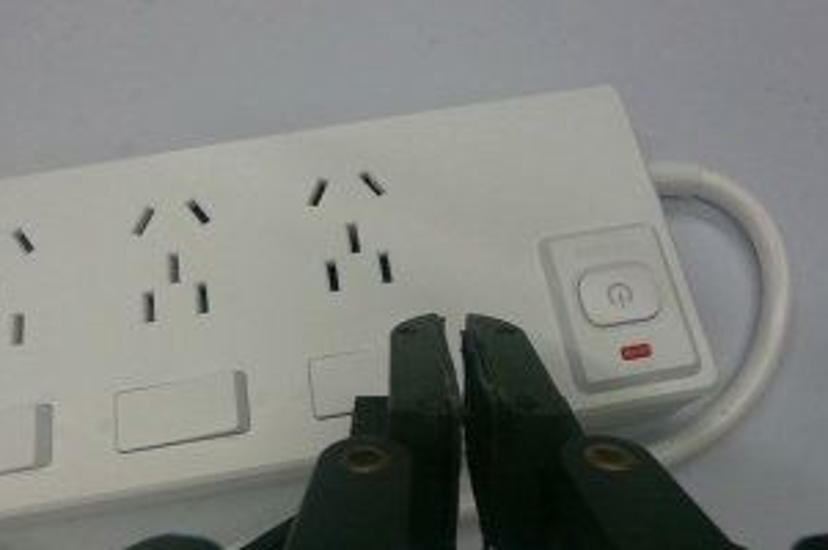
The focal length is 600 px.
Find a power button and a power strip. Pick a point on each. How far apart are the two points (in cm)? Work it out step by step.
Power button: pixel (617, 290), depth ≈ 13.7 cm
Power strip: pixel (108, 323), depth ≈ 14.0 cm
Gap across the image ≈ 11.8 cm
Depth gap = 14.0 − 13.7 = 0.3 cm
Straight-line distance = √(gap across the image² + depth gap²) = √(11.8² + 0.3²) = 11.8 cm
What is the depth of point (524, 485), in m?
0.075
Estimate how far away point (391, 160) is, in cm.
15.2
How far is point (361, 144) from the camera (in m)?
0.154
